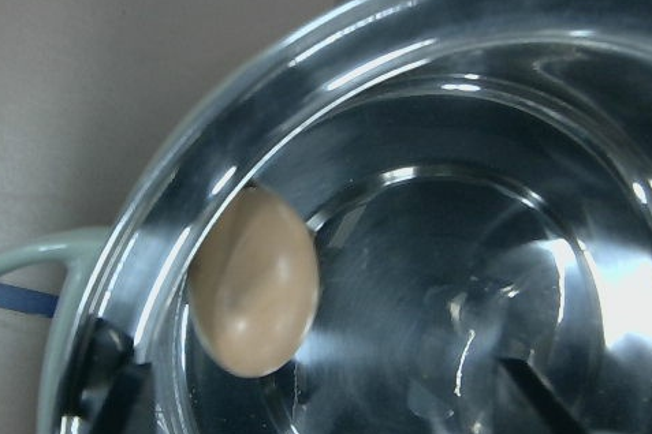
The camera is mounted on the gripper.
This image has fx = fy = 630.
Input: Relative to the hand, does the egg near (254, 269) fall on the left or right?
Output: Left.
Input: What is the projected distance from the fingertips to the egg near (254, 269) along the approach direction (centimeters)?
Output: 4cm.
